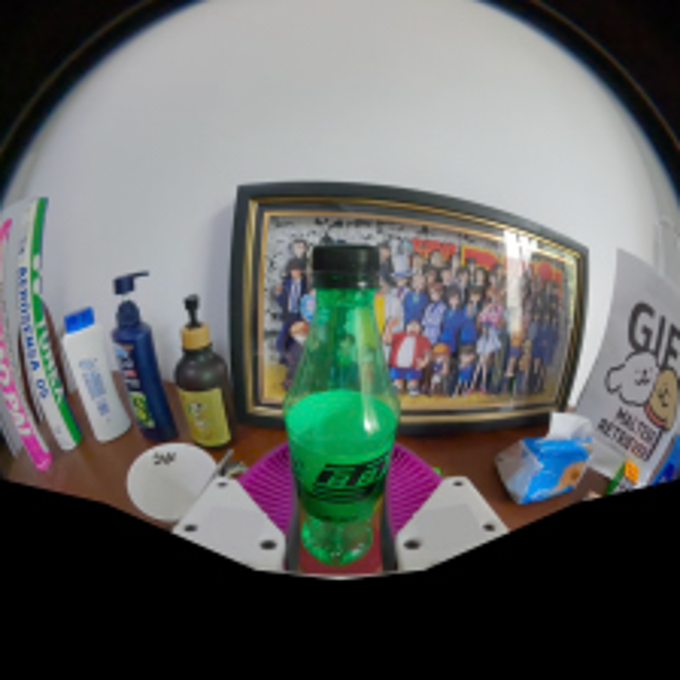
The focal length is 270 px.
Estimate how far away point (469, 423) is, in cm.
36.9
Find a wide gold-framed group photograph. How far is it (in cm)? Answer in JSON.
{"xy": [481, 311], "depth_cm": 35.1}
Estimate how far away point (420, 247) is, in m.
0.340
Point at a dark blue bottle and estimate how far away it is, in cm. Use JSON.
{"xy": [132, 338], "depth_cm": 25.1}
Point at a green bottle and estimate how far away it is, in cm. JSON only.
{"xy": [341, 408], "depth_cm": 9.2}
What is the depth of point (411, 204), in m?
0.312
